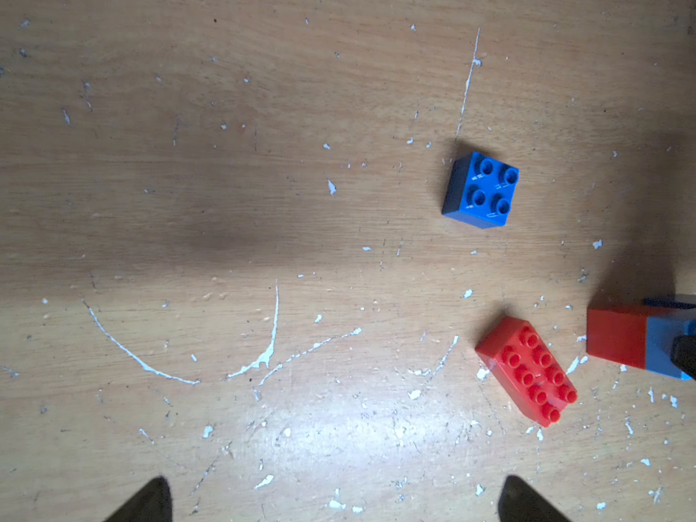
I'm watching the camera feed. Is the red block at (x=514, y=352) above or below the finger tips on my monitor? above
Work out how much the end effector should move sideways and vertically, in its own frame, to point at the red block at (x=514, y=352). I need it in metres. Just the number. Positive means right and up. (0.119, -0.033)
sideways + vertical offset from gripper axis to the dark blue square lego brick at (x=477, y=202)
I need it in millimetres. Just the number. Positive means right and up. (89, 48)
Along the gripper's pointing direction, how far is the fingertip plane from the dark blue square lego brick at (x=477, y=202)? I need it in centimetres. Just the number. 13.3
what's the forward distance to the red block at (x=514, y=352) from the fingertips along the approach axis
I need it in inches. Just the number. 4.3
